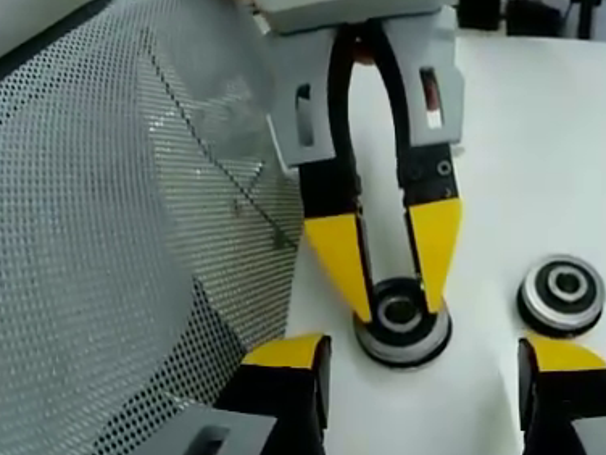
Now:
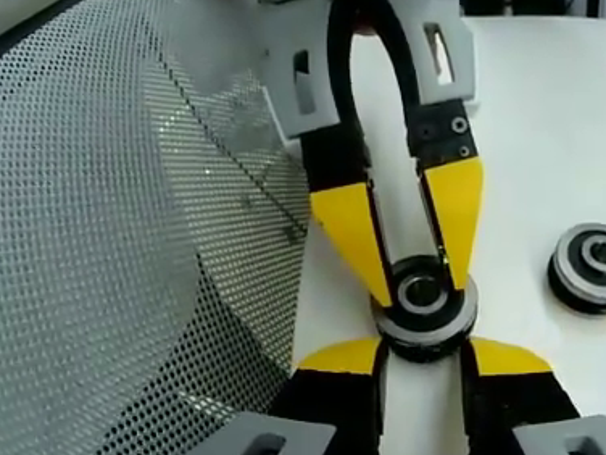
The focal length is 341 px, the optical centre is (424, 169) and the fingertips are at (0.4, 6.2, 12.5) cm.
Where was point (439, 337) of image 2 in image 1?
[413, 352]
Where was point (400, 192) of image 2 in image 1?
[386, 219]
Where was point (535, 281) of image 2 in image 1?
[505, 304]
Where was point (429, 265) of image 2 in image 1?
[407, 287]
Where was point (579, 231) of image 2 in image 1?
[547, 261]
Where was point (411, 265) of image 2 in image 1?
[391, 286]
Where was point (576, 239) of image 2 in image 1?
[544, 269]
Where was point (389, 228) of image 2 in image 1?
[373, 251]
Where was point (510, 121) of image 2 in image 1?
[494, 148]
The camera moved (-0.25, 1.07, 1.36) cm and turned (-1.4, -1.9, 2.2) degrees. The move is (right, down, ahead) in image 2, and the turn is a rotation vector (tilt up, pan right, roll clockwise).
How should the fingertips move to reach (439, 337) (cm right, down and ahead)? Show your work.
Match in image 1: (413, 352)
Lens distortion: too large to triangulate
Depth by eye ≈ 11.1 cm
Right of the camera ≈ 0.5 cm
Down from the camera ≈ 6.0 cm
Offset = (right, down, depth) - fingertips = (0.5, 6.0, 11.1) - (0.4, 6.2, 12.5) = (0.1, -0.2, -1.4) cm
Between the fingers? yes
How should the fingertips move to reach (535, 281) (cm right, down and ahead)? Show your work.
Match in image 1: (505, 304)
Lens distortion: too large to triangulate
Depth by eye ≈ 14.3 cm
Right of the camera ≈ 5.0 cm
Down from the camera ≈ 5.1 cm
Offset = (right, down, depth) - fingertips = (5.0, 5.1, 14.3) - (0.4, 6.2, 12.5) = (4.6, -1.1, 1.8) cm
Between the fingers? no
